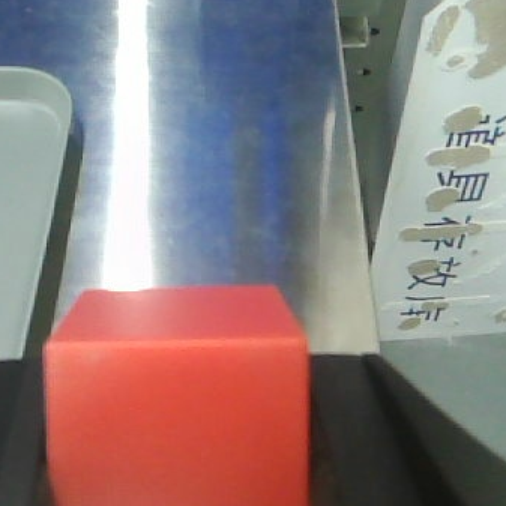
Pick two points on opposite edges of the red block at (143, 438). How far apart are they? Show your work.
Actual span ≈ 3.3 cm
Opposite edges: (47, 438), (308, 438)
Apparent span = 308 − 47 = 261 px
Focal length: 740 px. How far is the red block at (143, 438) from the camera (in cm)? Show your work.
Depth = focal length × actual span ÷ apparent span = 740 × 3.3 ÷ 261 = 9.4 cm
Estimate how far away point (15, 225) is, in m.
0.34
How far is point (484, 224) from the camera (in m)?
0.96
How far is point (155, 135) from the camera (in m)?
0.38
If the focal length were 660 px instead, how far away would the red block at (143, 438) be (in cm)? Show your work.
Depth = focal length × actual span ÷ apparent span = 660 × 3.3 ÷ 261 = 8.3 cm
